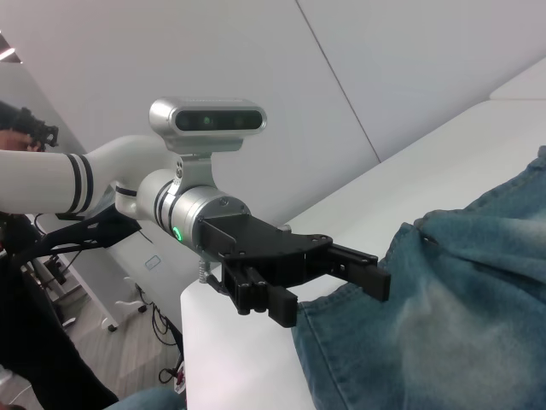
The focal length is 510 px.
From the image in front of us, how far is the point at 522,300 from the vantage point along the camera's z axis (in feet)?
1.180

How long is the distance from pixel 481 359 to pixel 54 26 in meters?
0.654

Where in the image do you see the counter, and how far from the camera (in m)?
(385, 188), 0.727 m

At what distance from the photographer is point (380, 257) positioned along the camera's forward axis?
55.5cm

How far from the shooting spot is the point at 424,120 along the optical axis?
0.854 m

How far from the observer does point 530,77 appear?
0.805 m

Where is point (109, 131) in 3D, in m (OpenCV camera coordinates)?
(-0.245, -0.107, 0.753)

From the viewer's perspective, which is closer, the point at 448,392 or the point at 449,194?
the point at 448,392

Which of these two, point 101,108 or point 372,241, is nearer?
point 372,241

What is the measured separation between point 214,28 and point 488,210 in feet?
1.501

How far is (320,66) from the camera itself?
2.588 feet

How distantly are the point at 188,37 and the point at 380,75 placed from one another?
0.299 metres

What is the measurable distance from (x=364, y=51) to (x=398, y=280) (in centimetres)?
44.2

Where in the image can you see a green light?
(177,235)

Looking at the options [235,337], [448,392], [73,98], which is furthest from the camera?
[73,98]

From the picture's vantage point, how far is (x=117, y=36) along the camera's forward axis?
71.6 cm

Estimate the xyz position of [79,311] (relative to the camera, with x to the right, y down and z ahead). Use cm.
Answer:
(-116.3, 61.5, 304.4)

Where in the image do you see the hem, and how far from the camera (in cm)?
(341, 316), 48.4 cm

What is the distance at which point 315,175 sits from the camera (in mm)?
845

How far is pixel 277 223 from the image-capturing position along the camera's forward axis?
2.813 feet
